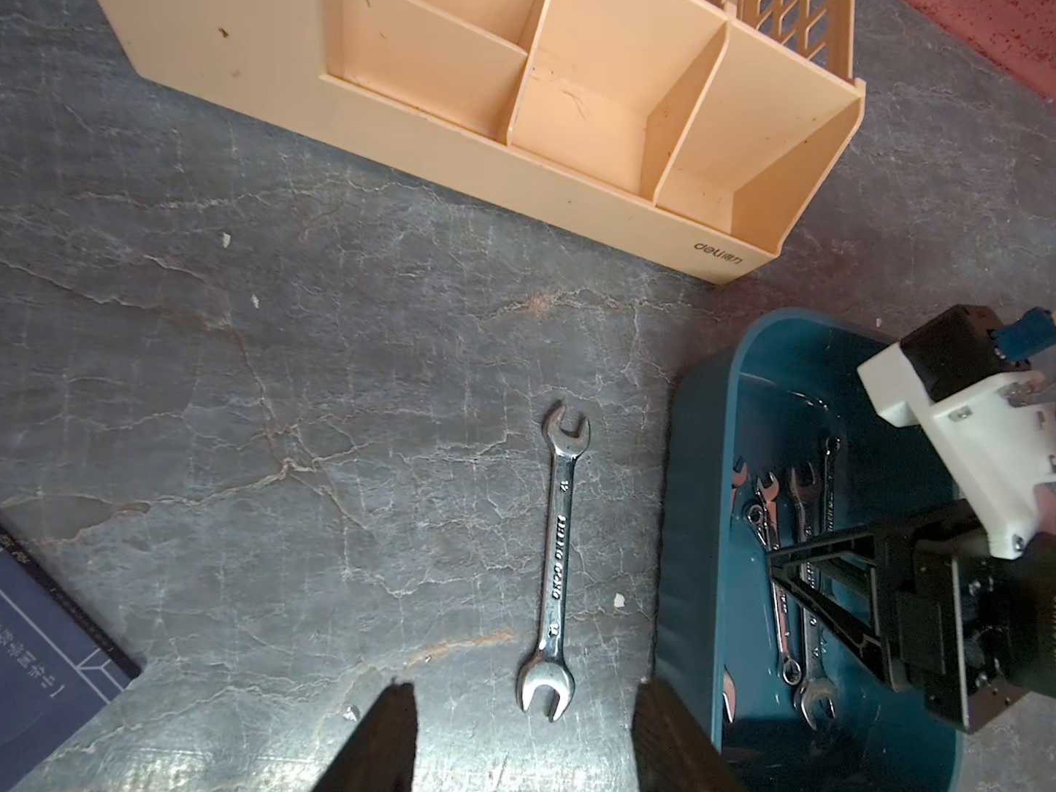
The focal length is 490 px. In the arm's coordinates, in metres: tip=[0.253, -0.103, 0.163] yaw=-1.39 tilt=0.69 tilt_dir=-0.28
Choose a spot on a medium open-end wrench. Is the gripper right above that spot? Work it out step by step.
Medium open-end wrench: pixel (542, 672)
Where the gripper would land: (416, 583)
Gap right in the image ≈ 0.064 m
Gap up in the image ≈ -0.044 m
Image right, in the arm's axes = (cos(yaw), sin(yaw)) = (cos(-1.39), sin(-1.39)) = (0.180, -0.984)
Image up, in the arm's axes = (-sin(yaw), cos(yaw)) = (0.984, 0.180)
Move = gap right × image right + gap up × image up = 0.064 × (0.180, -0.984) + (-0.044) × (0.984, 0.180) = (-0.032, -0.071) m
Goal = tip + move = (0.253, -0.103) + (-0.032, -0.071) = (0.221, -0.174) m
Length of the move = √((-0.032)² + (-0.071)²) = 0.078 m
Lined up (within 0.02 m)? 0.078 ≥ 0.02, so no
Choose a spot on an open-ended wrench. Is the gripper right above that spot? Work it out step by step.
Open-ended wrench: pixel (762, 514)
Where the gripper would land: (416, 583)
Gap right in the image ≈ 0.211 m
Gap up in the image ≈ 0.029 m
Image right, in the arm's axes = (cos(yaw), sin(yaw)) = (cos(-1.39), sin(-1.39)) = (0.180, -0.984)
Image up, in the arm's axes = (-sin(yaw), cos(yaw)) = (0.984, 0.180)
Move = gap right × image right + gap up × image up = 0.211 × (0.180, -0.984) + 0.029 × (0.984, 0.180) = (0.067, -0.202) m
Goal = tip + move = (0.253, -0.103) + (0.067, -0.202) = (0.320, -0.305) m
Length of the move = √(0.067² + (-0.202)²) = 0.213 m
Lined up (within 0.02 m)? 0.213 ≥ 0.02, so no
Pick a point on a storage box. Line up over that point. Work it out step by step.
Storage box: pixel (621, 115)
Where the gripper would land: (416, 583)
Gap right in the image ≈ 0.098 m
Gap up in the image ≈ 0.231 m
Image right, in the arm's axes = (cos(yaw), sin(yaw)) = (cos(-1.39), sin(-1.39)) = (0.180, -0.984)
Image up, in the arm's axes = (-sin(yaw), cos(yaw)) = (0.984, 0.180)
Move = gap right × image right + gap up × image up = 0.098 × (0.180, -0.984) + 0.231 × (0.984, 0.180) = (0.245, -0.055) m
Goal = tip + move = (0.253, -0.103) + (0.245, -0.055) = (0.498, -0.158) m
Length of the move = √(0.245² + (-0.055)²) = 0.251 m
Lined up before the move (within 0.02 m)? 0.251 ≥ 0.02, so no
